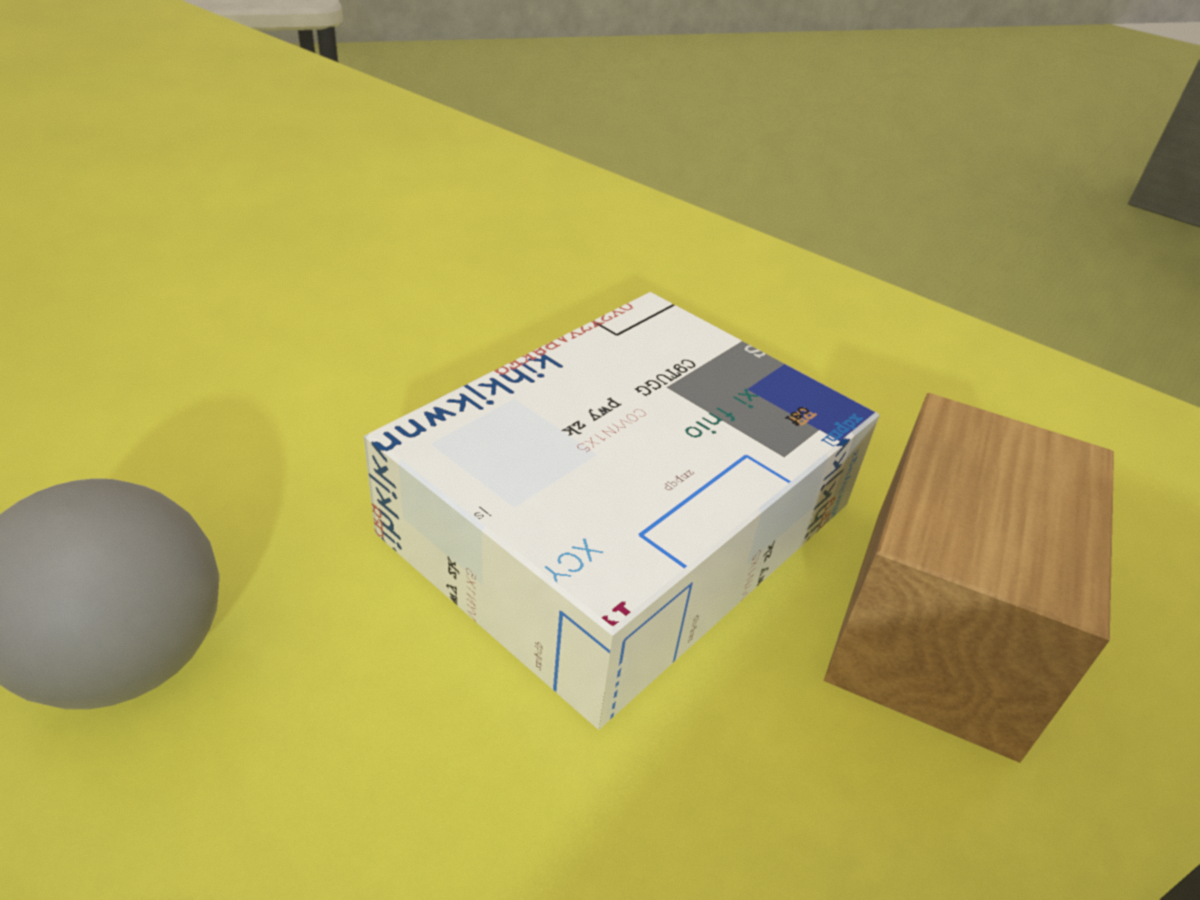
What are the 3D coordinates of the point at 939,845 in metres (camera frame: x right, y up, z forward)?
(0.059, -0.069, 0.154)

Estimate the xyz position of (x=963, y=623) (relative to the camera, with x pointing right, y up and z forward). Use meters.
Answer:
(0.063, -0.030, 0.154)

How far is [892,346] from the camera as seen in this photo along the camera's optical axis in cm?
27.7

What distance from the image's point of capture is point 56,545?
139 millimetres

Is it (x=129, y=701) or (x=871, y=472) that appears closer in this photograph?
(x=129, y=701)

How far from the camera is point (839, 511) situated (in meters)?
0.216

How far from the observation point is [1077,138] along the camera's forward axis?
2559 millimetres

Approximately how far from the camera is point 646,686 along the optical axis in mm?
173

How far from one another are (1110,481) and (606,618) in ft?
0.342

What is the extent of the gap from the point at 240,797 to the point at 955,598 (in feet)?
0.415

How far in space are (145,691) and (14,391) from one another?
0.383 ft

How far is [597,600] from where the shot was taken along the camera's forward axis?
0.151 meters

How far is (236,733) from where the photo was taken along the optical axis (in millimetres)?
160

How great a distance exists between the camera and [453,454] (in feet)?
0.580

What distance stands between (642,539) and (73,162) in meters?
0.289

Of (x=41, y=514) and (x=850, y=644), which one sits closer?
(x=41, y=514)

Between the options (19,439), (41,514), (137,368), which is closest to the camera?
(41,514)
